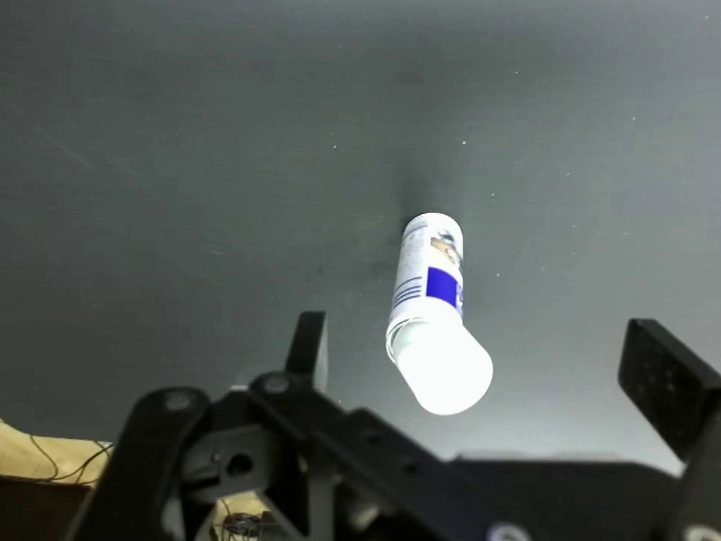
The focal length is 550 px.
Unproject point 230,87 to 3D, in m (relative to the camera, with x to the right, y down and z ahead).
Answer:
(-0.119, -0.168, 0.511)

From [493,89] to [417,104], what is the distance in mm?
67

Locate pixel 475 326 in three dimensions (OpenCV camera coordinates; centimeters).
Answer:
(13.2, 6.4, 63.0)

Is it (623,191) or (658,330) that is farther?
(623,191)

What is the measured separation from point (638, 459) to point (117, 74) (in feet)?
2.49

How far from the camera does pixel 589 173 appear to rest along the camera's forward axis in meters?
0.51

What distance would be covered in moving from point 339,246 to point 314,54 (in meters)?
0.20

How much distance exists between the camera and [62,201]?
2.014 feet

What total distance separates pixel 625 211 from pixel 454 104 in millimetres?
195

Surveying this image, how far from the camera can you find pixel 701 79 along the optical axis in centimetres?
44.7

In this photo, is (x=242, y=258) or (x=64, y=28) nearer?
(x=64, y=28)

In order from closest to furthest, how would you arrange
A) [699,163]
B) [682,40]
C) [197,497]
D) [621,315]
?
[197,497] < [682,40] < [699,163] < [621,315]

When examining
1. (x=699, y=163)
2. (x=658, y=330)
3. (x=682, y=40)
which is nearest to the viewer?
(x=658, y=330)

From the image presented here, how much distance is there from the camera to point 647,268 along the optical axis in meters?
0.55

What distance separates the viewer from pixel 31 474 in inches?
96.00

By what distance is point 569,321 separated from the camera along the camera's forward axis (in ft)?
1.99

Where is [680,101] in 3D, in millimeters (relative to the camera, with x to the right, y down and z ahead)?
(270, -143, 459)

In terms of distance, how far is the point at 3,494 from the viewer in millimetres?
2422

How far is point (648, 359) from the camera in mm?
145

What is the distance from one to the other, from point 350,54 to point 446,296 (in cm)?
22.5

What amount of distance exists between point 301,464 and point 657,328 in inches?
3.85

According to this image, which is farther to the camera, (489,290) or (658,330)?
(489,290)

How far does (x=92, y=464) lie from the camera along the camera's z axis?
7.666 feet
